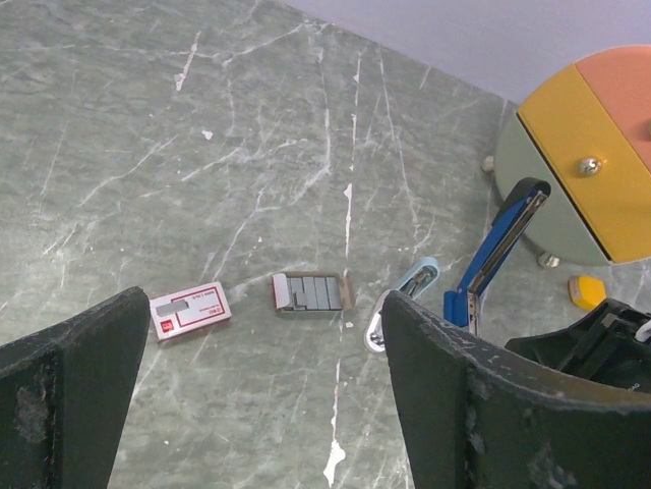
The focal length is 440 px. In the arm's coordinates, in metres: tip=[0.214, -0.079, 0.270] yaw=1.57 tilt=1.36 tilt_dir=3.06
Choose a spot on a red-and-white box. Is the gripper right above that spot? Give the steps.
Red-and-white box: pixel (188, 310)
Spot straight below the gripper: (162, 396)
Error right in the image ≈ 0.012 m
Error up in the image ≈ 0.073 m
Image right, in the arm's axes = (cos(yaw), sin(yaw)) = (cos(1.57), sin(1.57)) = (0.001, 1.000)
Image up, in the arm's axes = (-sin(yaw), cos(yaw)) = (-1.000, 0.001)
Move = error right * image right + error up * image up = 0.012 * (0.001, 1.000) + 0.073 * (-1.000, 0.001) = (-0.073, 0.012) m
Target = tip + move = (0.214, -0.079) + (-0.073, 0.012) = (0.141, -0.067) m
Distance to move = sqrt((-0.073)^2 + 0.012^2) = 0.074 m
Lined up (within 0.02 m)? 0.074 >= 0.02, so no
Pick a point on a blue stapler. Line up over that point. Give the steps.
Blue stapler: pixel (526, 198)
Spot straight below the gripper: (162, 396)
Error right in the image ≈ 0.324 m
Error up in the image ≈ 0.197 m
Image right, in the arm's axes = (cos(yaw), sin(yaw)) = (cos(1.57), sin(1.57)) = (0.001, 1.000)
Image up, in the arm's axes = (-sin(yaw), cos(yaw)) = (-1.000, 0.001)
Move = error right * image right + error up * image up = 0.324 * (0.001, 1.000) + 0.197 * (-1.000, 0.001) = (-0.197, 0.324) m
Target = tip + move = (0.214, -0.079) + (-0.197, 0.324) = (0.017, 0.245) m
Distance to move = sqrt((-0.197)^2 + 0.324^2) = 0.379 m
Lined up to begin with (within 0.02 m)? 0.379 >= 0.02, so no
